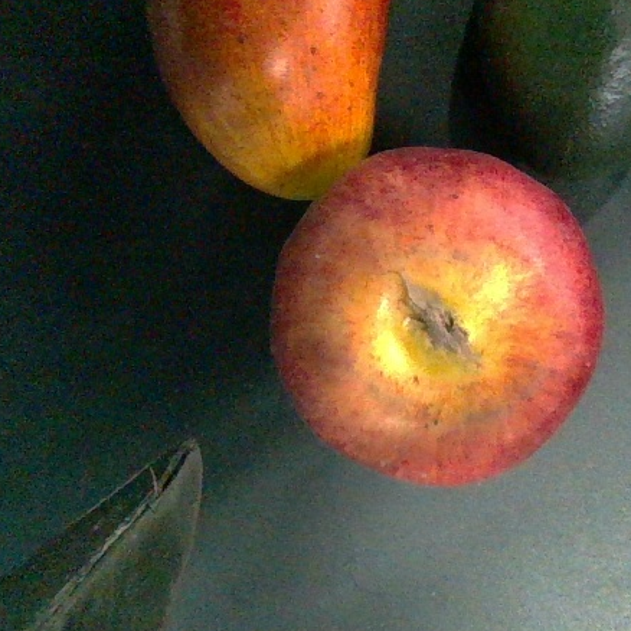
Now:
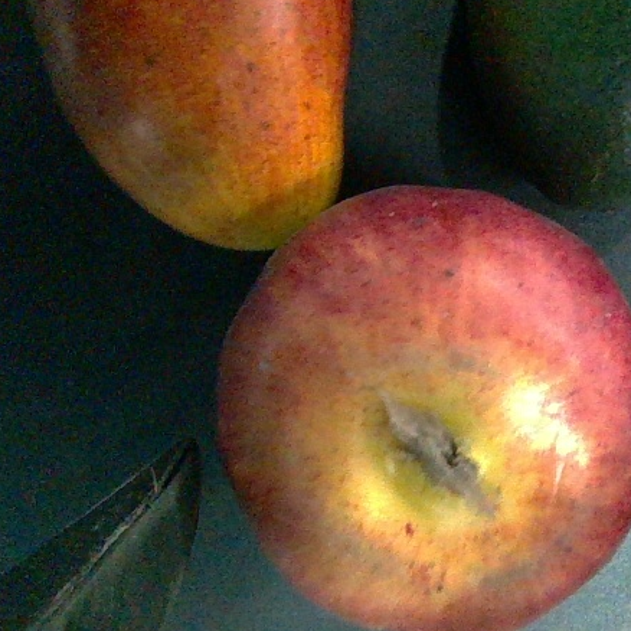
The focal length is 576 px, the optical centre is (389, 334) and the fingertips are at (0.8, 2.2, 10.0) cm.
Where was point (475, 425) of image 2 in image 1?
[467, 303]
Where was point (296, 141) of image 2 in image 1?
[341, 110]
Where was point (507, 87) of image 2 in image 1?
[505, 79]
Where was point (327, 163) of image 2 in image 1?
[362, 131]
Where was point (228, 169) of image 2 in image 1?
[289, 127]
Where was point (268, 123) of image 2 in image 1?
[322, 93]
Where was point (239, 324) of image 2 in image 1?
[299, 231]
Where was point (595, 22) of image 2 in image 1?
[570, 32]
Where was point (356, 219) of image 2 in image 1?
[388, 161]
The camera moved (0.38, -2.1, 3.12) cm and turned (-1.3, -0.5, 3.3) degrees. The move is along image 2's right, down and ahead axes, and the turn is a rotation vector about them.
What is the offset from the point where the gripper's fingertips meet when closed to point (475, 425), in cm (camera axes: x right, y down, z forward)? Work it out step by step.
Match in image 1: (467, 303)
Lens distortion: small
Without the rotation = (467, 303) rotated by (1.3, 0.5, -3.3) degrees = (470, 285)
Disparity in y = 285 - 425 = -140 px
Pixels from centre = 285 - 334 = -49 px
Depth = (focal length · move down - pixels from centre · move ahead) / disparity = (576 · (-2.1) - (-49) · 3.12) / (-140) = (-1209.6 - (-152.88)) / (-140) = -1056.72 / (-140) = 7.5 cm
Right of the camera = (x - centre x) · depth / focal length = (475 - 389) · 7.5 / 576 = 1.1 cm
Down from the camera = (y - centre y) · depth / focal length = (425 - 334) · 7.5 / 576 = 1.2 cm
From the fingertips = (right, down, depth) - fingertips = (1.1, 1.2, 7.5) - (0.8, 2.2, 10.0) = (0.3, -1.0, -2.5) cm
If I closed now, would that point be between the fingertips? no
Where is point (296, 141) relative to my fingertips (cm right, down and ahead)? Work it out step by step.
Match in image 1: (341, 110)
Lens distortion: small
Without the rotation = (341, 110) rotated by (1.3, 0.5, -3.3) degrees = (332, 98)
Disparity in y = 98 - 141 = -43 px
Pixels from centre = 98 - 334 = -236 px
Depth = (focal length · move down - pixels from centre · move ahead) / disparity = (576 · (-2.1) - (-236) · 3.12) / (-43) = (-1209.6 - (-736.32)) / (-43) = -473.28 / (-43) = 11.0 cm
Right of the camera = (x - centre x) · depth / focal length = (296 - 389) · 11.0 / 576 = -1.8 cm
Down from the camera = (y - centre y) · depth / focal length = (141 - 334) · 11.0 / 576 = -3.7 cm
From the fingertips = (right, down, depth) - fingertips = (-1.8, -3.7, 11.0) - (0.8, 2.2, 10.0) = (-2.6, -5.9, 1.0) cm
If I closed now, would that point be between the fingertips? no
